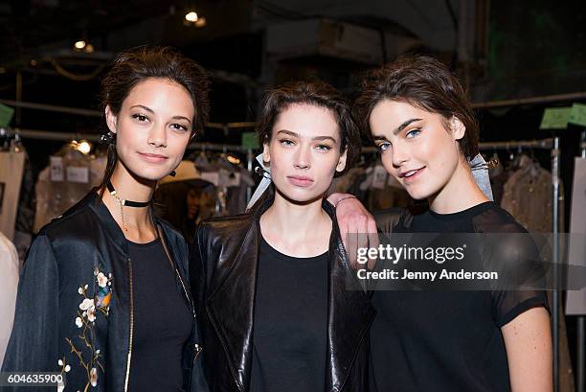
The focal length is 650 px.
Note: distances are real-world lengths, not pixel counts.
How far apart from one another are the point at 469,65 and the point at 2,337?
5.05 meters

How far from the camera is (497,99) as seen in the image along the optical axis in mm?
6152

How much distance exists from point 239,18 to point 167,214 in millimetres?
3910

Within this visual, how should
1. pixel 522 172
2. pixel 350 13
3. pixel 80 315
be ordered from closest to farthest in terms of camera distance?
pixel 80 315 < pixel 522 172 < pixel 350 13

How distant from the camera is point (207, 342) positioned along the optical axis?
2.16 meters

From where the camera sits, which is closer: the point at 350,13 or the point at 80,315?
the point at 80,315

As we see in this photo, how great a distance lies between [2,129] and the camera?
3.94 m

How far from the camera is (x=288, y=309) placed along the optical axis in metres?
2.08

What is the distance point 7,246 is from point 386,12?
6.06m

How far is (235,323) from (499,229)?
2.83 ft

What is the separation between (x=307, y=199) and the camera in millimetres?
2172

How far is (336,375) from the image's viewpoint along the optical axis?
2018 mm

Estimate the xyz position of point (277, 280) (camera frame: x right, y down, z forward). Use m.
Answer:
(-0.05, 0.28, 2.15)

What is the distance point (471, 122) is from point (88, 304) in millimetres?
1275

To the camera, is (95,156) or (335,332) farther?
(95,156)

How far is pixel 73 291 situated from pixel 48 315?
0.10m

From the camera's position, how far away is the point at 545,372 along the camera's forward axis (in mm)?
1712

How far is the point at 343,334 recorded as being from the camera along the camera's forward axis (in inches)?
81.0

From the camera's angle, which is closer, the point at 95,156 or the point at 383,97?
the point at 383,97

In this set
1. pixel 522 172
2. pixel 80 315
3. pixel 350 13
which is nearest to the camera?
pixel 80 315

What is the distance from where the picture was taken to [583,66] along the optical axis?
563cm

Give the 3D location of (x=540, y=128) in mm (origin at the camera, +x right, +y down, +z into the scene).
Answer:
(1582, -428, 4145)

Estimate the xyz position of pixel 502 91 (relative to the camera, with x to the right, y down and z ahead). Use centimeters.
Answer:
(199, -99, 618)
